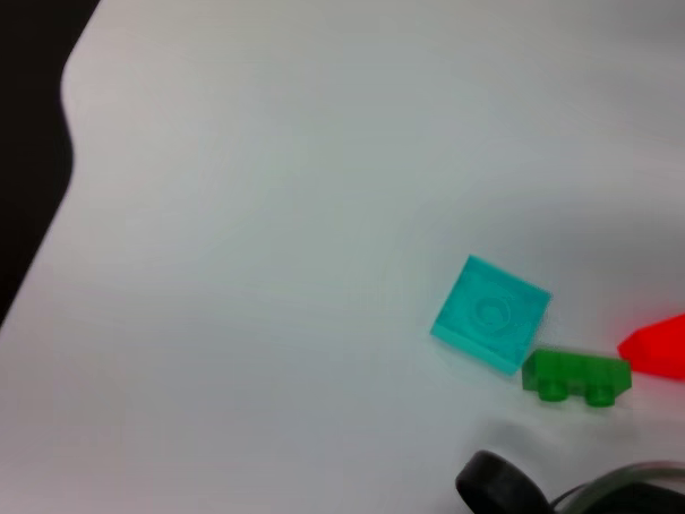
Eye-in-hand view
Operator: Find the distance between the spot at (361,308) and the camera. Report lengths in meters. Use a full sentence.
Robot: The spot at (361,308) lies at roughly 0.244 meters from the camera.
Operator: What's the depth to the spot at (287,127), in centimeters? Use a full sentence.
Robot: In this image, the depth of the spot at (287,127) is roughly 28.0 centimeters.
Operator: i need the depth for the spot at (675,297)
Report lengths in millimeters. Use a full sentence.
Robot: Looking through the camera, the spot at (675,297) is about 255 millimeters away.
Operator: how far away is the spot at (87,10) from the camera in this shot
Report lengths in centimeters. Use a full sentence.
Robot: The range from the camera to the spot at (87,10) is 30.7 centimeters.
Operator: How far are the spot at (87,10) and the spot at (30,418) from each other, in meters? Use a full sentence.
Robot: The Euclidean distance from the spot at (87,10) to the spot at (30,418) measures 0.183 meters.
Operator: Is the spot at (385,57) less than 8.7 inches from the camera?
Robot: nope
